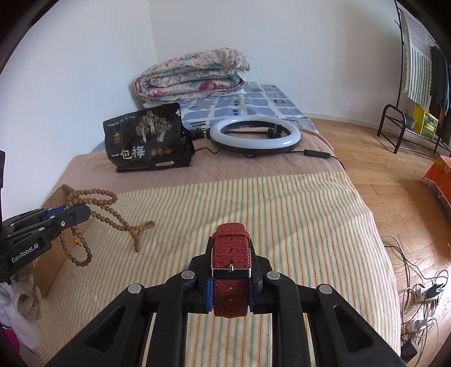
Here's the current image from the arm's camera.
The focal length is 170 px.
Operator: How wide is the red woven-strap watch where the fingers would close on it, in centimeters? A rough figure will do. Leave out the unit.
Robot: 2
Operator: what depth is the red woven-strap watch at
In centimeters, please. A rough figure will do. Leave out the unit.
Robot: 9
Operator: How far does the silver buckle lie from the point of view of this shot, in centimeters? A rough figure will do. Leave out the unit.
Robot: 8
